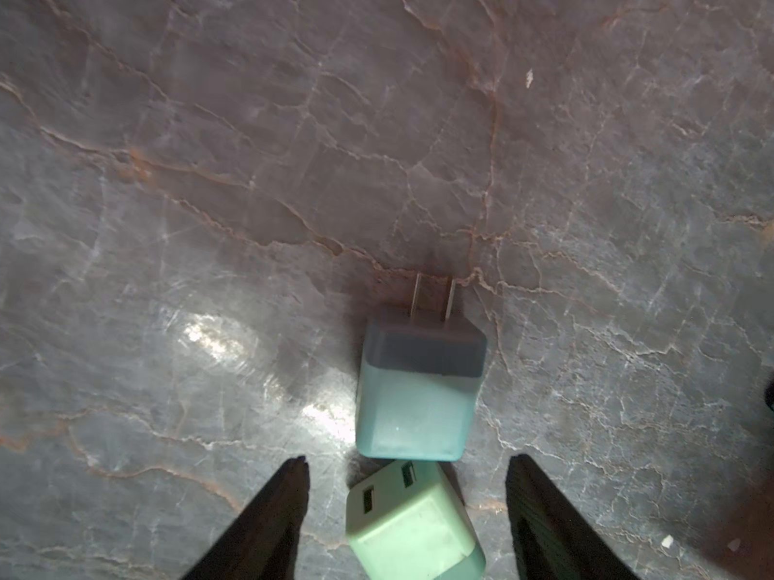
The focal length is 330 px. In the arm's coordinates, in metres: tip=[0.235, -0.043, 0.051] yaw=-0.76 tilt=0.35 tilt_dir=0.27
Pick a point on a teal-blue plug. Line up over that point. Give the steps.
Teal-blue plug: pixel (417, 392)
Where the gripper would land: (398, 435)
Error right in the picture ≈ 0.006 m
Error up in the picture ≈ 0.014 m
Picture right, in the arm's axes = (cos(yaw), sin(yaw)) = (cos(-0.76), sin(-0.76)) = (0.725, -0.689)
Picture up, in the arm's axes = (-sin(yaw), cos(yaw)) = (0.689, 0.725)
Move = error right · picture right + error up · picture up = 0.006 · (0.725, -0.689) + 0.014 · (0.689, 0.725) = (0.014, 0.006) m
Target = tip + move = (0.235, -0.043) + (0.014, 0.006) = (0.249, -0.037) m
Length of the move = √(0.014² + 0.006²) = 0.015 m
Lined up before the move (within 0.02 m)? 0.015 < 0.02, so yes
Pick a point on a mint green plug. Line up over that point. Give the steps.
Mint green plug: pixel (414, 523)
Where the gripper would land: (398, 435)
Error right in the picture ≈ 0.005 m
Error up in the picture ≈ -0.035 m
Picture right, in the arm's axes = (cos(yaw), sin(yaw)) = (cos(-0.76), sin(-0.76)) = (0.725, -0.689)
Picture up, in the arm's axes = (-sin(yaw), cos(yaw)) = (0.689, 0.725)
Move = error right · picture right + error up · picture up = 0.005 · (0.725, -0.689) + (-0.035) · (0.689, 0.725) = (-0.020, -0.029) m
Target = tip + move = (0.235, -0.043) + (-0.020, -0.029) = (0.215, -0.072) m
Length of the move = √((-0.020)² + (-0.029)²) = 0.035 m
Lined up before the move (within 0.02 m)? 0.035 ≥ 0.02, so no
